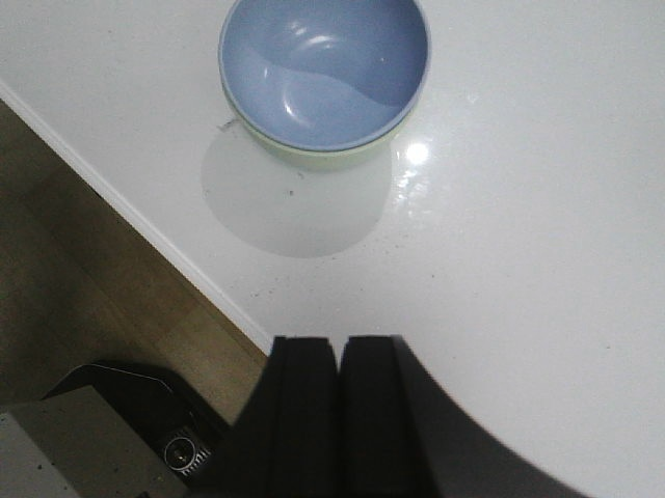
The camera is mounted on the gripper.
[request] Can you tell how far the spot at (307, 246) is from the camera, in millimetres? Roughly is fine. Say it as you would aloud.
[reply] three hundred fifty-eight millimetres
[request] Can you tell how far the spot at (203, 420) is from the camera, in millimetres? Roughly is fine. Say it as you would aloud.
[reply] nine hundred seventy-seven millimetres
[request] Can you tell how far the spot at (308, 108) is from the camera, in millimetres? Roughly is fine. Say it as you would aloud.
[reply] three hundred seventy-eight millimetres
[request] Can you tell how far the spot at (622, 281) is from the camera, in millimetres? Roughly is fine. Say it as you would aloud.
[reply] three hundred fifty-six millimetres
[request] Can you tell how far the spot at (47, 227) is from the camera, in millimetres? Roughly is fine. Say it as you would aloud.
[reply] one thousand one hundred sixty-six millimetres
[request] Can you tell how far the spot at (293, 52) is from the camera, in millimetres? Roughly is fine. Say it as you would aloud.
[reply] three hundred eighty-one millimetres
